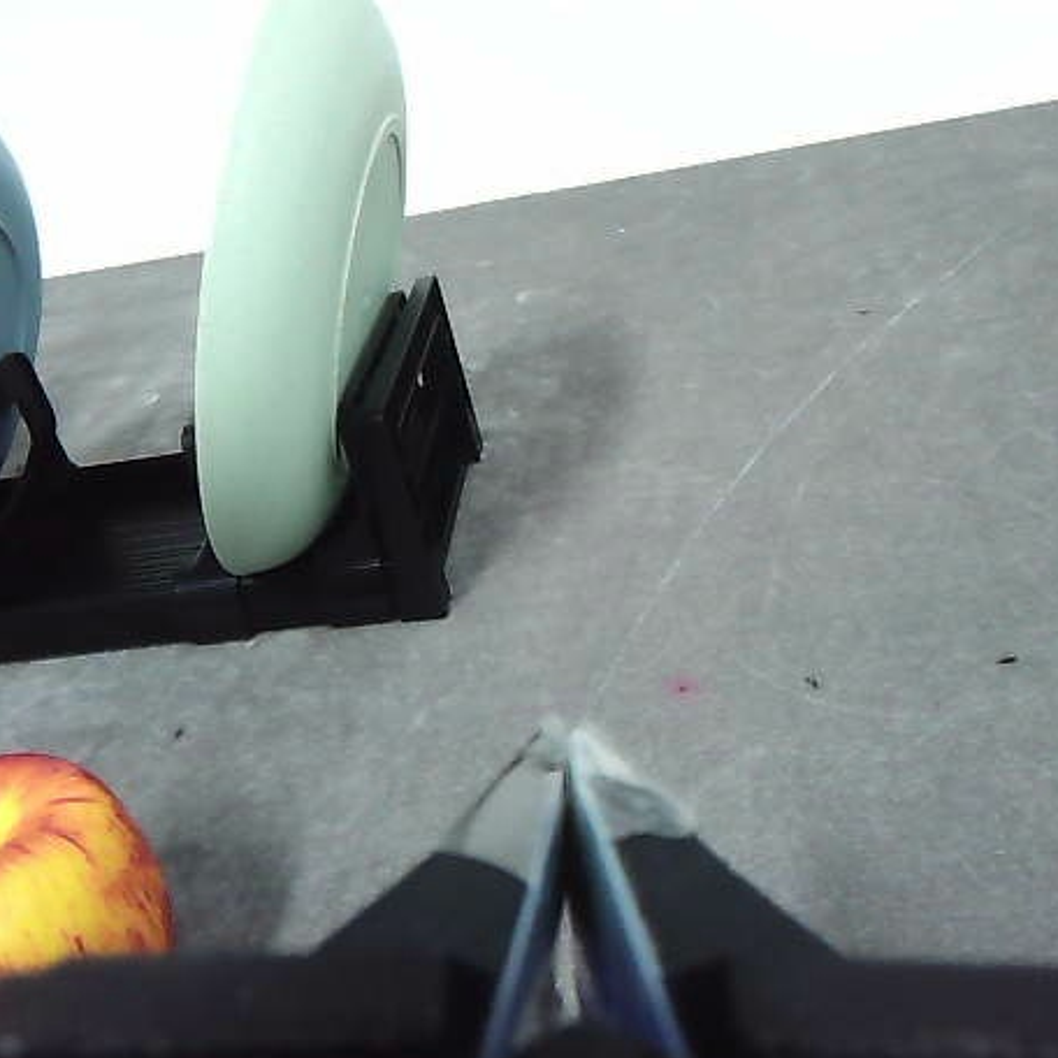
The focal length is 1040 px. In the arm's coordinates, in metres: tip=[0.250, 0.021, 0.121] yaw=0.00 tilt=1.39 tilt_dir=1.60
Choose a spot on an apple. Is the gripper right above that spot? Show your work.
Apple: at (5, 864)
Spot straight below the gripper: below the picture
Error right in the picture ≈ -0.121 m
Error up in the picture ≈ 0.045 m
Picture right, in the arm's axes = (cos(yaw), sin(yaw)) = (cos(0.00), sin(0.00)) = (1.000, 0.000)
Picture up, in the arm's axes = (-sin(yaw), cos(yaw)) = (0.000, 1.000)
Move = error right × picture right + error up × picture up = -0.121 × (1.000, 0.000) + 0.045 × (0.000, 1.000) = (-0.121, 0.045) m
New position = tip + move = (0.250, 0.021) + (-0.121, 0.045) = (0.129, 0.066) m
Length of the move = √((-0.121)² + 0.045²) = 0.129 m
Lined up (within 0.02 m)? 0.129 ≥ 0.02, so no
